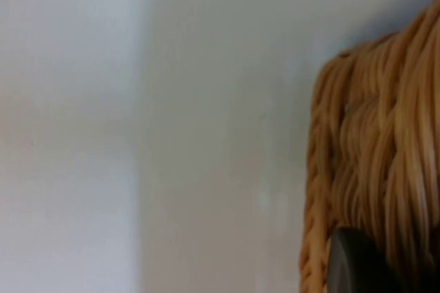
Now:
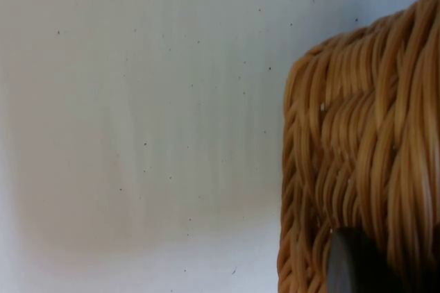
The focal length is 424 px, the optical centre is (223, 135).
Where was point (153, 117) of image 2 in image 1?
[267, 86]
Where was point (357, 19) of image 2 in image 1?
out of view
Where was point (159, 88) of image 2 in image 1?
[274, 48]
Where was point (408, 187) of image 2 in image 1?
moved
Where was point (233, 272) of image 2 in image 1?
hidden
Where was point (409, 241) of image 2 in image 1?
on the gripper
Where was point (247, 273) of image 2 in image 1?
hidden
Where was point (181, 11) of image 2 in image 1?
out of view
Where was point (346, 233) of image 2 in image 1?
on the gripper
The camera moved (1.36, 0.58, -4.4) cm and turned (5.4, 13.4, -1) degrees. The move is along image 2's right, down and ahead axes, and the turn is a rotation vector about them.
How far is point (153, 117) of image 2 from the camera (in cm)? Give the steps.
Match in image 1: (267, 86)
Lens distortion: small
Without the rotation = (267, 86) rotated by (-5.4, -13.4, 1) degrees = (168, 126)
Shift in x = 168 - 153 = 15 px
Pixels from centre = 168 - 223 = -55 px
Depth = (focal length · move right - pixels from centre · move ahead) / shift = (424 · 1.36 - (-55) · (-4.4)) / 15 = (576.64 - 242) / 15 = 334.64 / 15 = 22.3 cm
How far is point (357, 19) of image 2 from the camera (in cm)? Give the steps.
Match in image 1: out of view, so can't triangulate
Estimated depth ≈ 29.3 cm
